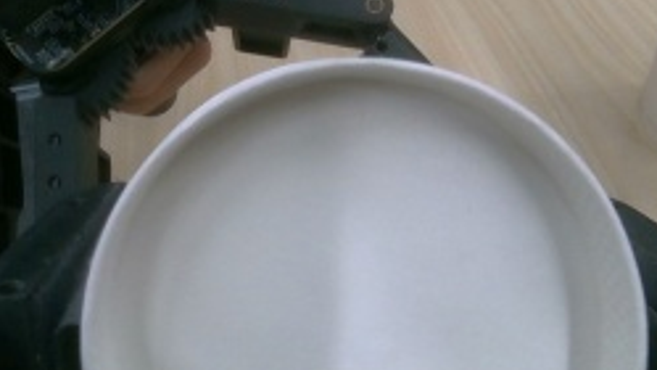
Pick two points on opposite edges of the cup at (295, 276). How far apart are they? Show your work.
Real span ≈ 6.3 cm
Edge pixels: (88, 276), (637, 276)
Span in the image = 637 − 88 = 549 px
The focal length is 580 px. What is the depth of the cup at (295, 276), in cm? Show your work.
Depth = focal length × real span ÷ span in the image = 580 × 6.3 ÷ 549 = 6.7 cm
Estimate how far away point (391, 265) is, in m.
0.071
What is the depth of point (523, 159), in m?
0.070
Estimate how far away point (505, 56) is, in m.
0.296
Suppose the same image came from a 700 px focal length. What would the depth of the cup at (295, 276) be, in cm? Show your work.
Depth = focal length × real span ÷ span in the image = 700 × 6.3 ÷ 549 = 8.0 cm
